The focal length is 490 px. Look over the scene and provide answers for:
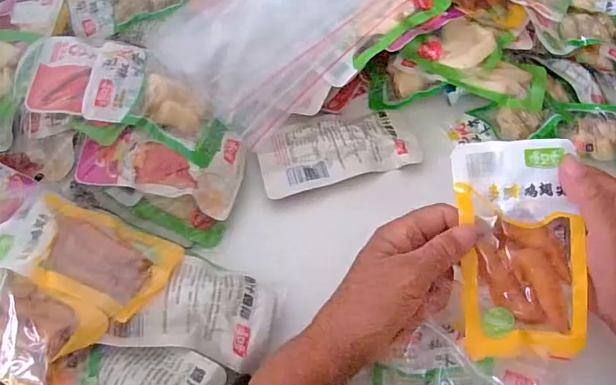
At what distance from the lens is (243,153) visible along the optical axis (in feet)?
1.365

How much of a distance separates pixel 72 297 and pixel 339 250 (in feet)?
0.679

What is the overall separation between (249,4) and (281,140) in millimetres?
130

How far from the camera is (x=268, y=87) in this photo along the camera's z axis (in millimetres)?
419

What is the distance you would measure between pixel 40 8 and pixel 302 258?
13.60 inches

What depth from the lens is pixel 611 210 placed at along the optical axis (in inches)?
9.82

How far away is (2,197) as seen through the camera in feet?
1.053

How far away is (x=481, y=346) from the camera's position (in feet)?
0.966

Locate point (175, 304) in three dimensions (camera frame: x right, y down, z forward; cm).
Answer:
(-8.5, 6.7, 29.7)

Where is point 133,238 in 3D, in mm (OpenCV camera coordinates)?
(-123, 28, 328)

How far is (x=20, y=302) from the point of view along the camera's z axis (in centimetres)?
26.1

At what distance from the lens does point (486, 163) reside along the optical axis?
11.68 inches

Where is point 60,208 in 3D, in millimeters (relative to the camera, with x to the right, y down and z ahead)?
(-179, 4, 322)

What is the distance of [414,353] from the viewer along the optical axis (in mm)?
308

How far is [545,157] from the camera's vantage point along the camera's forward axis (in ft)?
0.929
